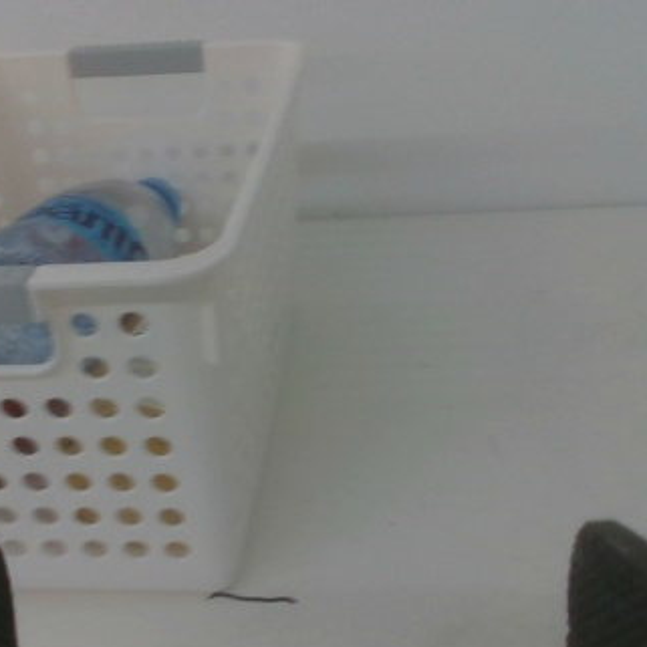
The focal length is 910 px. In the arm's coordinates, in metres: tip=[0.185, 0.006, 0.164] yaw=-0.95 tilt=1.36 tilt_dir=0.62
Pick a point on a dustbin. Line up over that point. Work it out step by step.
Dustbin: at (130, 454)
Where the gripper would land: below the picture
Offset right in the picture ~ -0.049 m
Offset up in the picture ~ 0.147 m
Picture right, in the arm's axes = (cos(yaw), sin(yaw)) = (cos(-0.95), sin(-0.95)) = (0.582, -0.813)
Picture up, in the arm's axes = (-sin(yaw), cos(yaw)) = (0.813, 0.582)
Move = offset right * picture right + offset up * picture up = -0.049 * (0.582, -0.813) + 0.147 * (0.813, 0.582) = (0.091, 0.125) m
Target = tip + move = (0.185, 0.006) + (0.091, 0.125) = (0.276, 0.131) m
Distance to move = sqrt(0.091**2 + 0.125**2) = 0.155 m
Lined up to begin with (within 0.02 m)? 0.155 >= 0.02, so no
